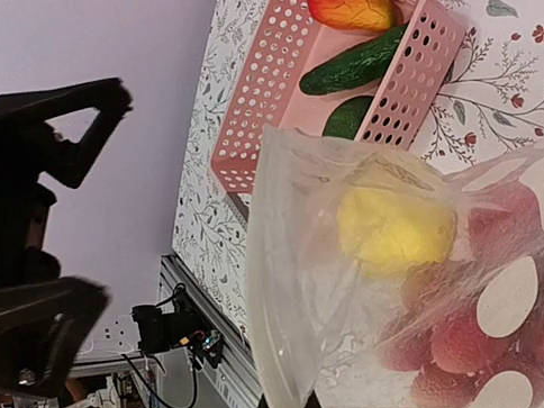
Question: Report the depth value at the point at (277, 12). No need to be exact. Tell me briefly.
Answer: Depth: 400mm.

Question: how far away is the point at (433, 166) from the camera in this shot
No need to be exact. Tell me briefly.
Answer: Estimated at 318mm.

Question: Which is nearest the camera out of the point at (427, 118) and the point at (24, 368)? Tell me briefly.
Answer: That would be the point at (24, 368).

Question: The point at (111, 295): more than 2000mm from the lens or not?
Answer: No

